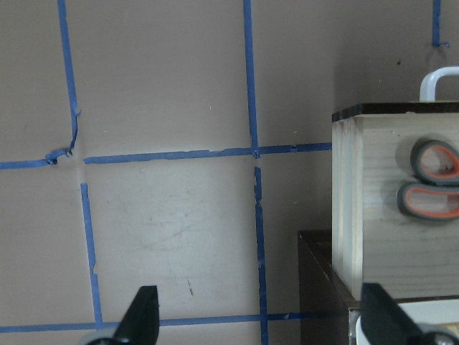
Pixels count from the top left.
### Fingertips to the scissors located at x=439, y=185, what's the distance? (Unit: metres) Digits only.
0.261

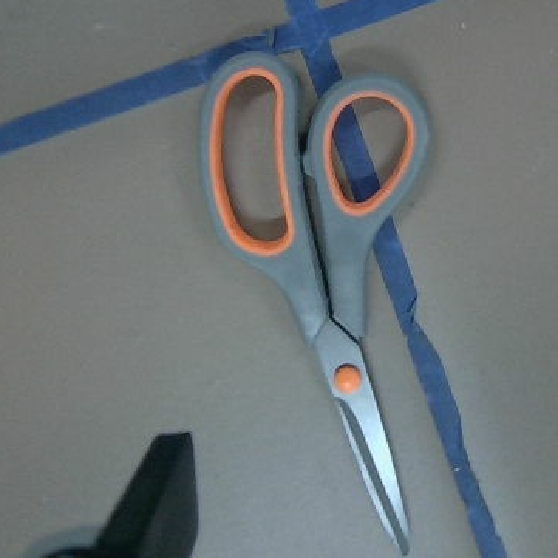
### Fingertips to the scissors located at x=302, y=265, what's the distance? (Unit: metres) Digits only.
0.099

